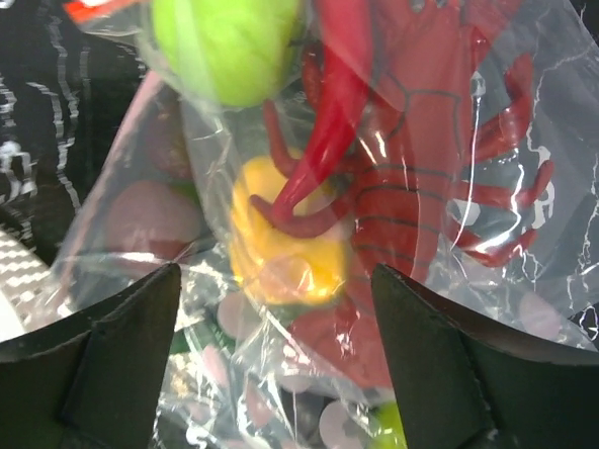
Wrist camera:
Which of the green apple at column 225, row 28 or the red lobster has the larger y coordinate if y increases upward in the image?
the green apple
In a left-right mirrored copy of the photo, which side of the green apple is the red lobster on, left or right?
left
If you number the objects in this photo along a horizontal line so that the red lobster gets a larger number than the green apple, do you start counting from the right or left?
left
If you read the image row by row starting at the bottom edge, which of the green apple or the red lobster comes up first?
the red lobster
